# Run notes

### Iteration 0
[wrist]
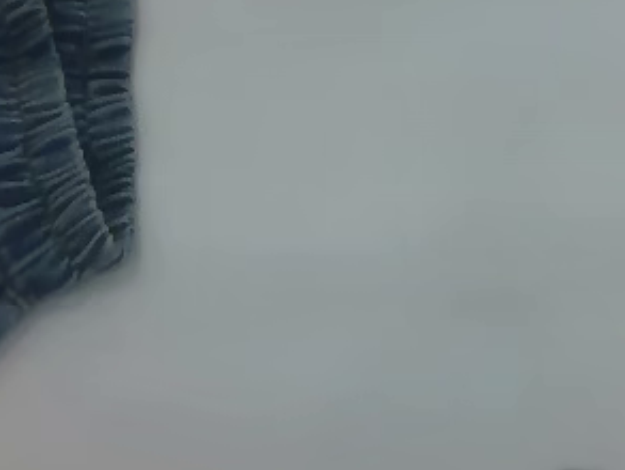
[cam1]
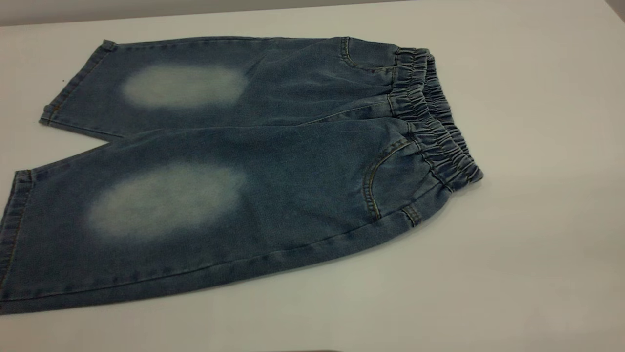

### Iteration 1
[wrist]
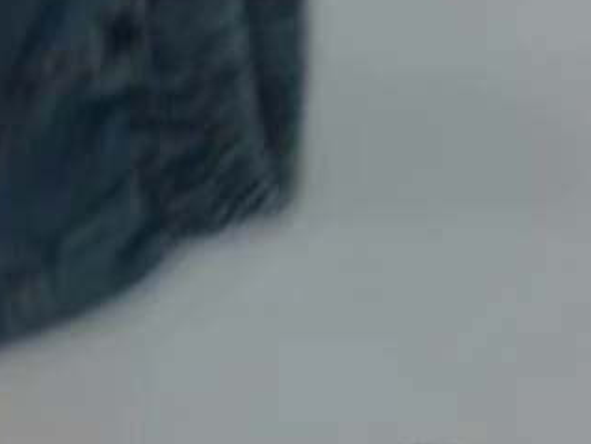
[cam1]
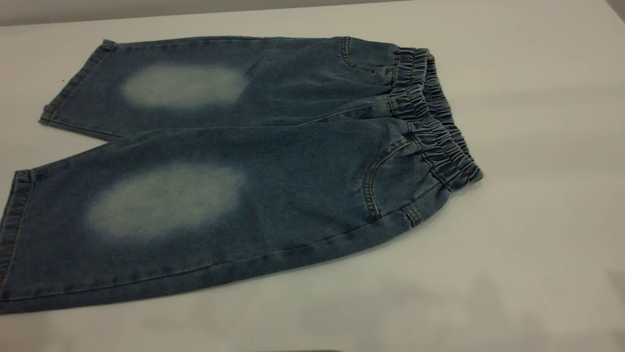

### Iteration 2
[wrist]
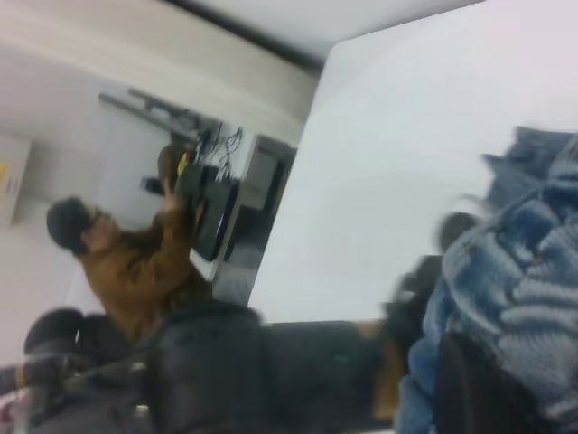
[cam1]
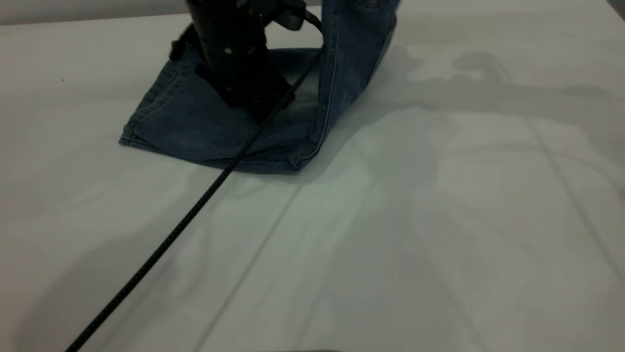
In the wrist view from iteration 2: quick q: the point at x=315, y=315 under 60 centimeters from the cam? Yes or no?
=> no
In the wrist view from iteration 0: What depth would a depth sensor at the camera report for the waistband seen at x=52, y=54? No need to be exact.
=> about 53 centimeters
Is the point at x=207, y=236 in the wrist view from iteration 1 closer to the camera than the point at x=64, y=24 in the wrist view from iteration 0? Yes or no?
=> yes
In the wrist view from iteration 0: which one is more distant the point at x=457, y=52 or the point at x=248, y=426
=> the point at x=457, y=52
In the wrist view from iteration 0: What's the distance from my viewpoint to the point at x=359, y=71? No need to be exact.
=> about 53 centimeters
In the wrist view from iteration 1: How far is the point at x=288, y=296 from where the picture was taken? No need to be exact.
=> about 40 centimeters
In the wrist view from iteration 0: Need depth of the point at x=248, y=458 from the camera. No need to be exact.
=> about 45 centimeters
